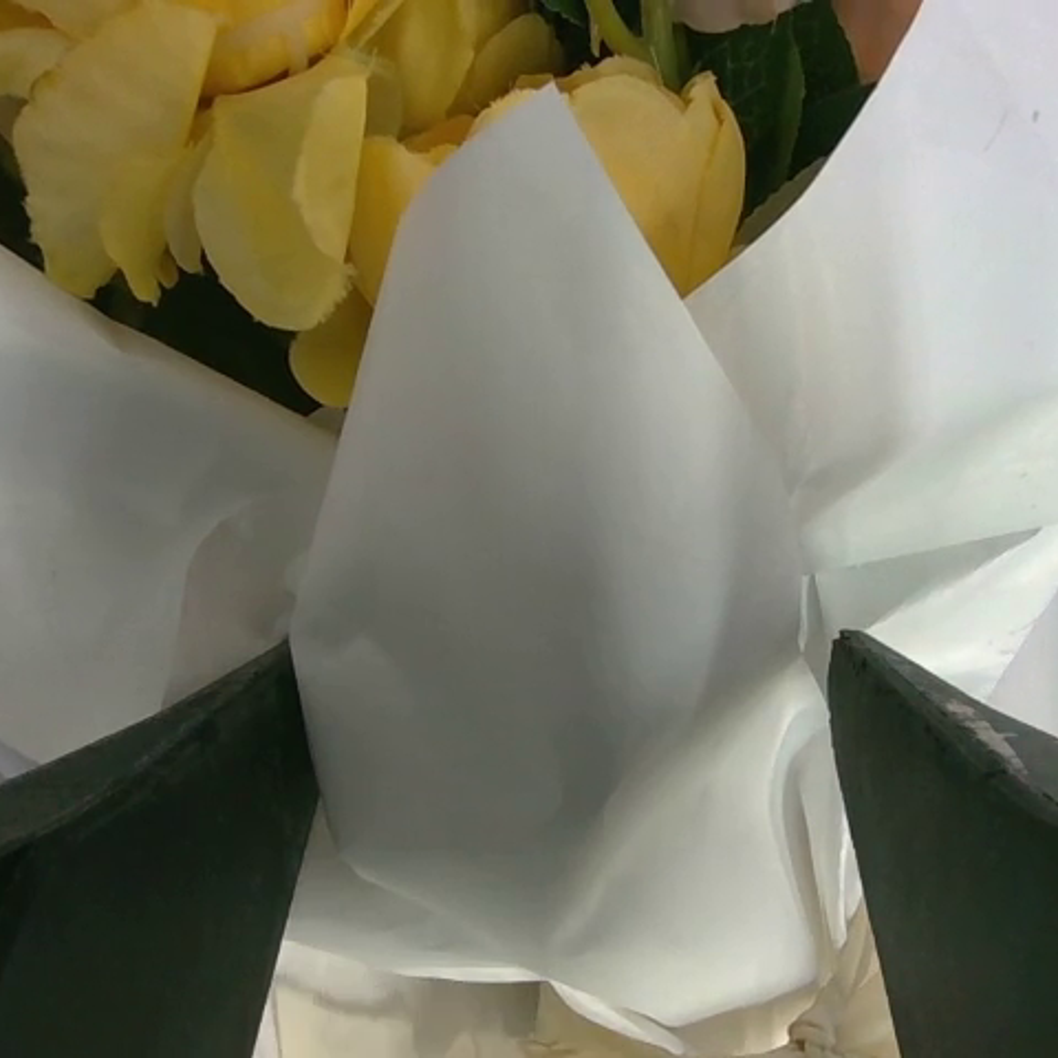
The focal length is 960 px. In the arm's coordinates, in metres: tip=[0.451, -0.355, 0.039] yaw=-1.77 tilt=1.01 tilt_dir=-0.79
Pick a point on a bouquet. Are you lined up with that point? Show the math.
Bouquet: at (508, 347)
Going straight down, the gripper lands at: (571, 650)
Offset right in the picture ≈ -0.031 m
Offset up in the picture ≈ 0.044 m
Picture right, in the arm's axes = (cos(yaw), sin(yaw)) = (cos(-1.77), sin(-1.77)) = (-0.198, -0.980)
Picture up, in the arm's axes = (-sin(yaw), cos(yaw)) = (0.980, -0.198)
Move = offset right × picture right + offset up × picture up = -0.031 × (-0.198, -0.980) + 0.044 × (0.980, -0.198) = (0.049, 0.022) m
Target = tip + move = (0.451, -0.355) + (0.049, 0.022) = (0.500, -0.333) m
Length of the move = √(0.049² + 0.022²) = 0.054 m
Lined up (within 0.02 m)? 0.054 ≥ 0.02, so no
